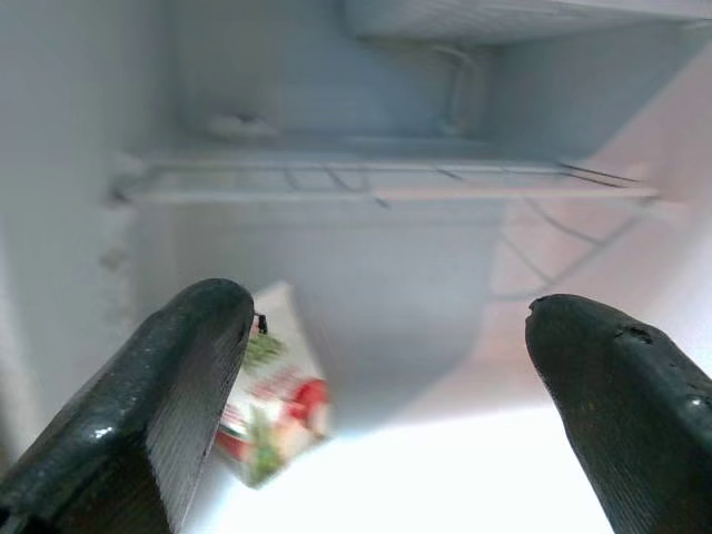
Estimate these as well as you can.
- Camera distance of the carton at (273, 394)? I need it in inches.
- Maybe 11.6 in.
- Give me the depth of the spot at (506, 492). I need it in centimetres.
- 29.8 cm from the camera.
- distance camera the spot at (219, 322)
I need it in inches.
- 3.3 in or so.
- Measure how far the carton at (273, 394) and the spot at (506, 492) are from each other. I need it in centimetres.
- Close to 16.8 cm.
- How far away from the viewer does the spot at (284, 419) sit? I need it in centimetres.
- It's 29.8 cm away.
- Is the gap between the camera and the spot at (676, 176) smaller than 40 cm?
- Yes
